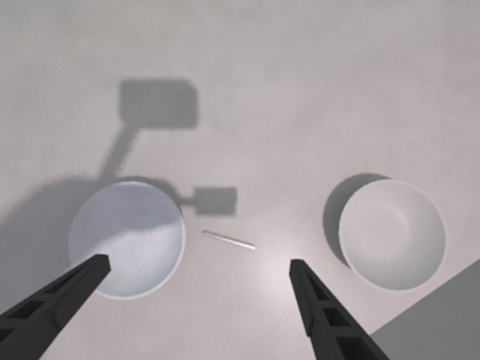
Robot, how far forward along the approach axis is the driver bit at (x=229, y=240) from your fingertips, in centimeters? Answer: 10.2 cm from the fingertips.
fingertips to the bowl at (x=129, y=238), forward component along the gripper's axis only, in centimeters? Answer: Still 10.0 cm.
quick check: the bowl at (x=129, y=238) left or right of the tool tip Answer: I'm going with left.
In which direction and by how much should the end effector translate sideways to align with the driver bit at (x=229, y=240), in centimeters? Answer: Maybe 0.9 cm right.
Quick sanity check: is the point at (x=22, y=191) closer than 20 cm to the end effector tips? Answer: no
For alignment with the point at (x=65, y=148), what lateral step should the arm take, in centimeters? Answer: My estimate is 17.7 cm left.
